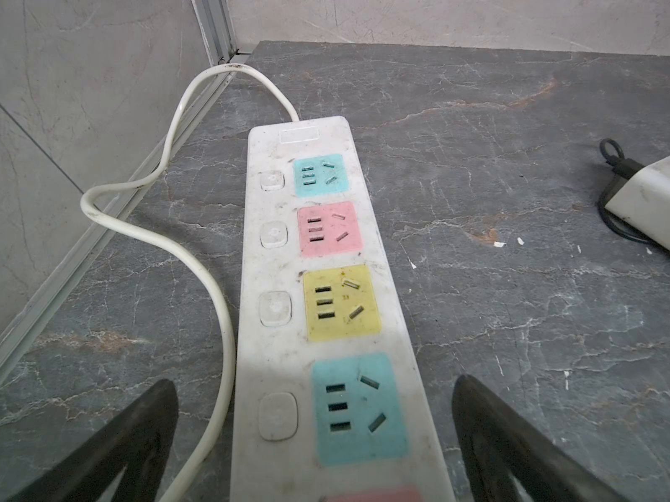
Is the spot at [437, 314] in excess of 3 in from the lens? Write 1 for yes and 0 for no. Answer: 1
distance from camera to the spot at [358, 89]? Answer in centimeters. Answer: Depth: 29.4 cm.
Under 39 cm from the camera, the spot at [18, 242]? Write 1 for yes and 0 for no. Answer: 1
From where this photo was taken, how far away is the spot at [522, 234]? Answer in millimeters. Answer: It's roughly 195 mm from the lens.
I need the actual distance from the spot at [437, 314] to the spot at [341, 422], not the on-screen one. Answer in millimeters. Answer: About 80 mm, straight-line.
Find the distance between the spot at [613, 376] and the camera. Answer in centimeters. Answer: The camera is 15.0 cm from the spot at [613, 376].
